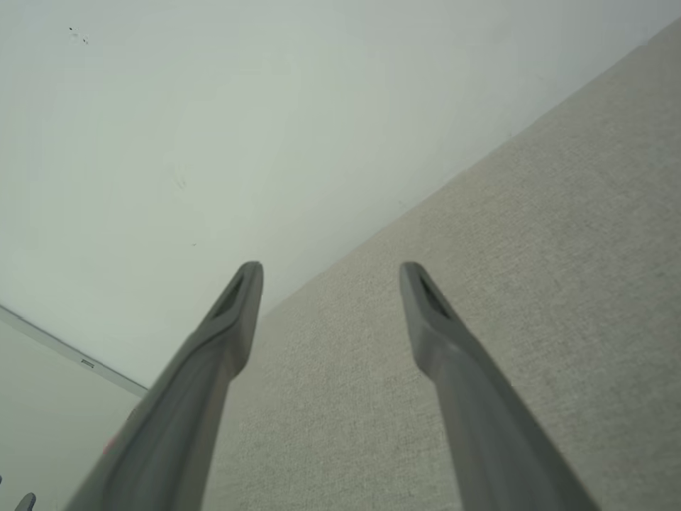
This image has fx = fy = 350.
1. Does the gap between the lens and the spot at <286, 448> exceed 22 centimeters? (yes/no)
yes
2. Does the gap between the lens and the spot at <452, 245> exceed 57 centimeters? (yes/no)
no
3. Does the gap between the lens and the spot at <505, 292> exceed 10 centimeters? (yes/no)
yes
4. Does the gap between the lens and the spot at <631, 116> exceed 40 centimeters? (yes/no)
no
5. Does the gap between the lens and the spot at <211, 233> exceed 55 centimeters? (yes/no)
yes
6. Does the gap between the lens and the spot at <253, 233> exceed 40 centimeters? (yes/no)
yes
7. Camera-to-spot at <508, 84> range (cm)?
50.0
